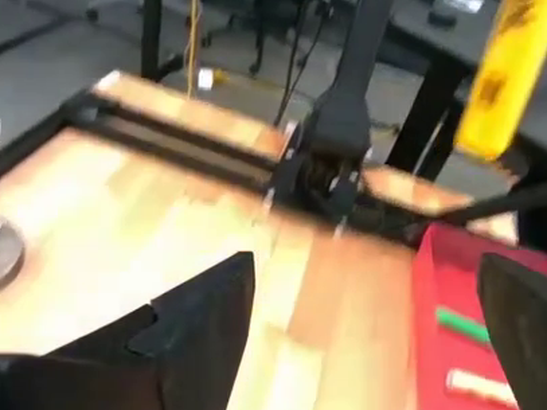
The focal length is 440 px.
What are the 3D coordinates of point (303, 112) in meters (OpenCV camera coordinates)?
(0.162, -0.493, 2.303)

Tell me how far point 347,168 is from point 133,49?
7.140 feet

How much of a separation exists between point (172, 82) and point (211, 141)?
5.568 ft

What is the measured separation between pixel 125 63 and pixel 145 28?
1.157ft

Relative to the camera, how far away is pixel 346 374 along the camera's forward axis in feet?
1.532

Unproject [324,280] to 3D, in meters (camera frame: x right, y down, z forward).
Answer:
(0.066, 0.095, 0.551)

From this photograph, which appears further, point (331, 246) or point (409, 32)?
point (409, 32)

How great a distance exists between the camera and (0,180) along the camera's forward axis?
55.7cm

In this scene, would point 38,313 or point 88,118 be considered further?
point 88,118

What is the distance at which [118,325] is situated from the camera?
0.070m

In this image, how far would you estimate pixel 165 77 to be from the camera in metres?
2.245

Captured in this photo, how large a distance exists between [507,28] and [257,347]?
400mm

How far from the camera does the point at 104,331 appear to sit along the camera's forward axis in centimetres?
6.9

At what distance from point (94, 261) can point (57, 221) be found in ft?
0.245

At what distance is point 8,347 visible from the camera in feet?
1.385

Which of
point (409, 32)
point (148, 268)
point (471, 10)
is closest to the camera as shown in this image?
point (148, 268)

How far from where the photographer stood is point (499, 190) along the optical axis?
212.7cm

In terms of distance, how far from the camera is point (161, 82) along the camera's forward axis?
7.261 feet

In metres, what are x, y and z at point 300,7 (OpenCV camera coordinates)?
(0.189, -1.357, 2.948)

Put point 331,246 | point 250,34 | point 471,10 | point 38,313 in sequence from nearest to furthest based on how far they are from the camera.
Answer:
point 38,313 → point 331,246 → point 471,10 → point 250,34

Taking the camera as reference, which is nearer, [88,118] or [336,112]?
[336,112]

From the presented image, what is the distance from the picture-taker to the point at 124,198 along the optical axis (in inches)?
22.86

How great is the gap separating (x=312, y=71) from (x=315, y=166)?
88.46 inches
